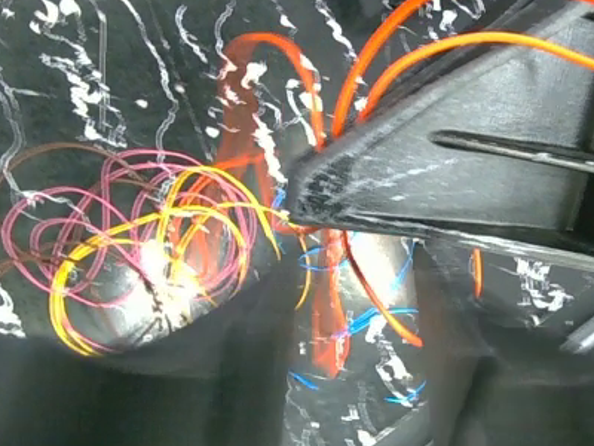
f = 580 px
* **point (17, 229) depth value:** 360 millimetres
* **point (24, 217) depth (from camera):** 361 millimetres
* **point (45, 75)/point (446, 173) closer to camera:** Point (446, 173)
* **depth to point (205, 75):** 404 millimetres
